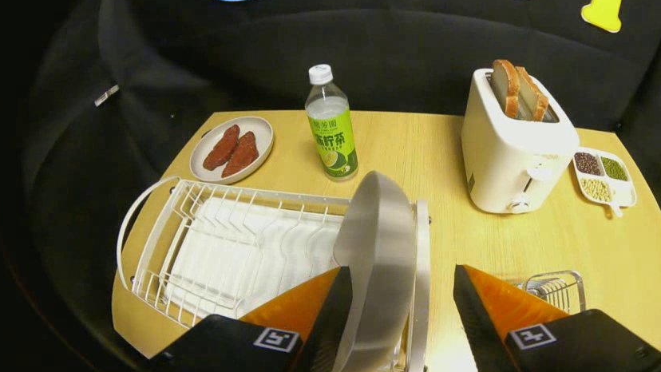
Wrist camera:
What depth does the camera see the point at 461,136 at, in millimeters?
around 409 mm
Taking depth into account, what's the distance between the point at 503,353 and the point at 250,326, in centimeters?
around 9.1 cm
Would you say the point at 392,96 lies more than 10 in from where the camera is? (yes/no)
yes
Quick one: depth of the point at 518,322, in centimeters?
around 6.8 cm
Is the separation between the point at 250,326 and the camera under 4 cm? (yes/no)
no
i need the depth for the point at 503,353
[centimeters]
around 5.7 cm
